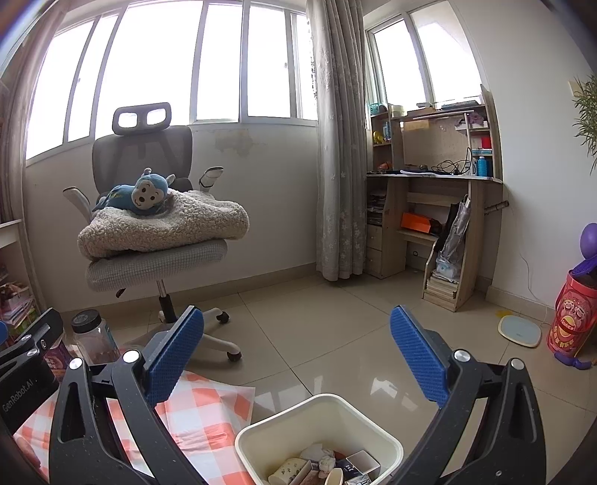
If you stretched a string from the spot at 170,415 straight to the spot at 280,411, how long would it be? Straight line: 39.6 cm.
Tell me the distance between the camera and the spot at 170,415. It's about 30.6 cm away.
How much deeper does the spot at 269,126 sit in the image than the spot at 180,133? Approximately 42.2 cm.
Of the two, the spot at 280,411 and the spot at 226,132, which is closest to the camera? The spot at 280,411, I think.
